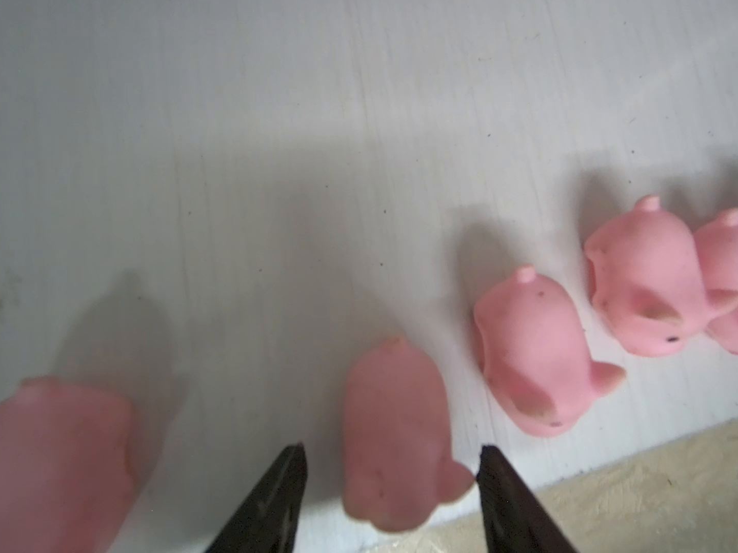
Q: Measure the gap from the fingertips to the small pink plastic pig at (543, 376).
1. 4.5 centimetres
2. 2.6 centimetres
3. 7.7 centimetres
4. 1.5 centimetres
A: 1
